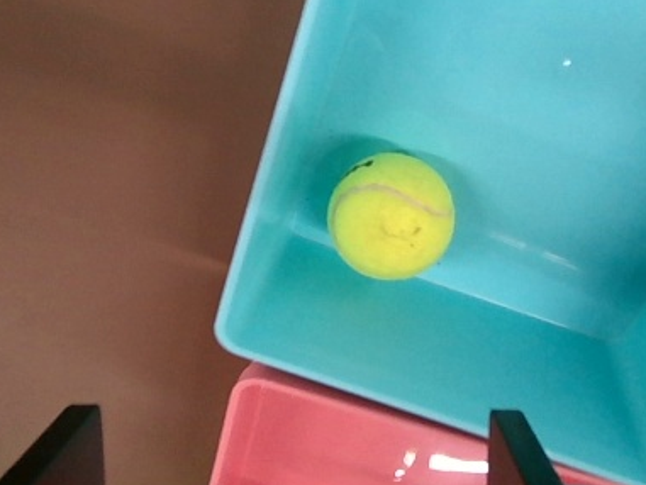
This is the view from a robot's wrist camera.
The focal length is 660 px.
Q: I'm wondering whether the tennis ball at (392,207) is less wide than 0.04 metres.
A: no
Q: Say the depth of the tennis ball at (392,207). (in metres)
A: That's 0.308 metres.
